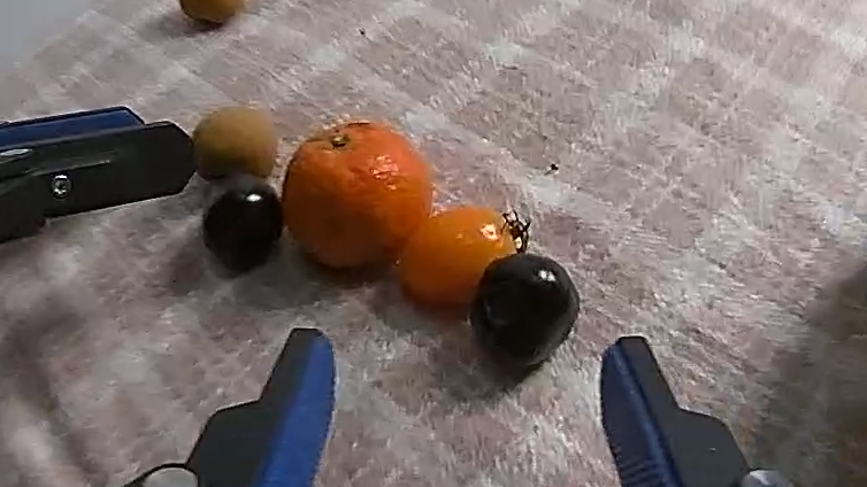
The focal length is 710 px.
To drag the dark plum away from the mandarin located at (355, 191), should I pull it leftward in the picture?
No.
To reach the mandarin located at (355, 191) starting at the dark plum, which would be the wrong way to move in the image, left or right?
Right.
